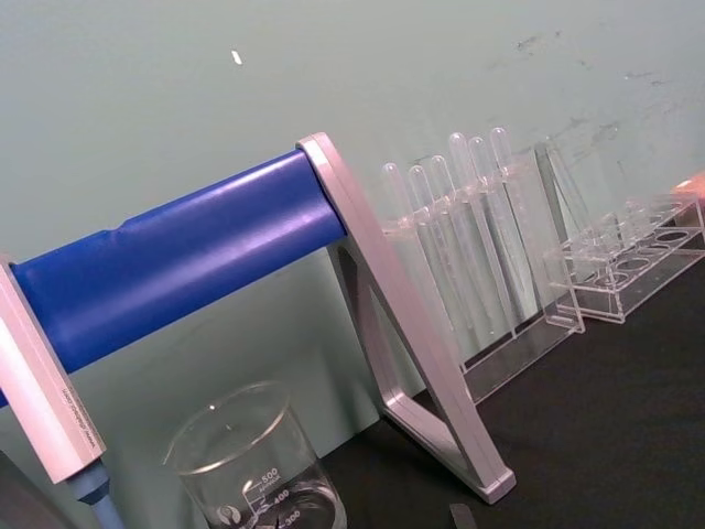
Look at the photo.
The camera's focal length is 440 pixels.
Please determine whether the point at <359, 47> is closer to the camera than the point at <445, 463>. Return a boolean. false
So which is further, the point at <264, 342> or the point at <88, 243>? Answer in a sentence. I think the point at <264, 342>.
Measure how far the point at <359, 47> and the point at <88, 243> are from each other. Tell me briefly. About 35.6 cm.
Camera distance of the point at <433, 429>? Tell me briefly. Around 40.6 cm.
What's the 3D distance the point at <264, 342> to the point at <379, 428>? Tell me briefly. 15.4 cm or so.
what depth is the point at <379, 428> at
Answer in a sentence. Its depth is about 46.5 cm.
